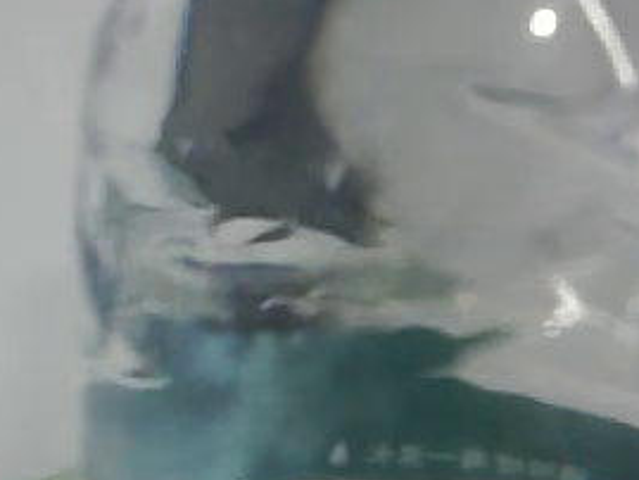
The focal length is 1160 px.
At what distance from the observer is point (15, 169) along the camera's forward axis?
1.919ft

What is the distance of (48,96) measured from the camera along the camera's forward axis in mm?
643

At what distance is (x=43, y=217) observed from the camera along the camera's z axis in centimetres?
55.5

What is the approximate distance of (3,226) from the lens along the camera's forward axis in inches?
21.49

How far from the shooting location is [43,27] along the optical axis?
0.706 meters

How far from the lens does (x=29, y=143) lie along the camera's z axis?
0.604 meters

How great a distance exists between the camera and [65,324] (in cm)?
49.6

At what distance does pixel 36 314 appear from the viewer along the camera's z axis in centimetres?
50.0

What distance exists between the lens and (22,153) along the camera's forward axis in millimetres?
597
